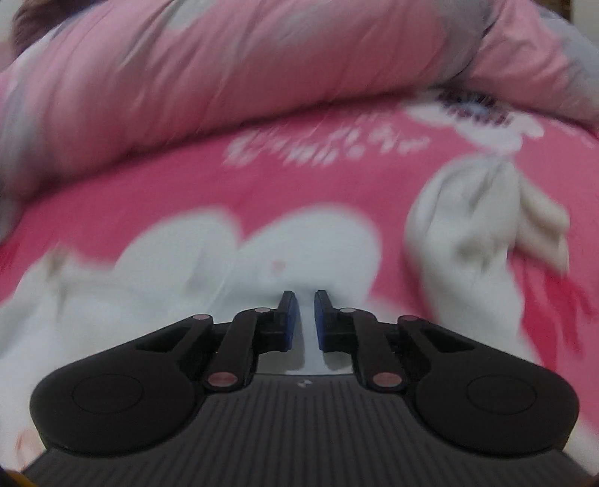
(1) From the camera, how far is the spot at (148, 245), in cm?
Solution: Maybe 18.4 cm.
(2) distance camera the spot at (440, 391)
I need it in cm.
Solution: Looks like 5.1 cm.
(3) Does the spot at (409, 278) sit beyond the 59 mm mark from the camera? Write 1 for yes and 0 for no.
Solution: 1
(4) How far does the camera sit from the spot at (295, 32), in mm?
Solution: It's 225 mm away.
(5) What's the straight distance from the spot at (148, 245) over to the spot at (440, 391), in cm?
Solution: Around 19.9 cm.
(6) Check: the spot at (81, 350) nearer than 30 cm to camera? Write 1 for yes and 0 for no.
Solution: 1
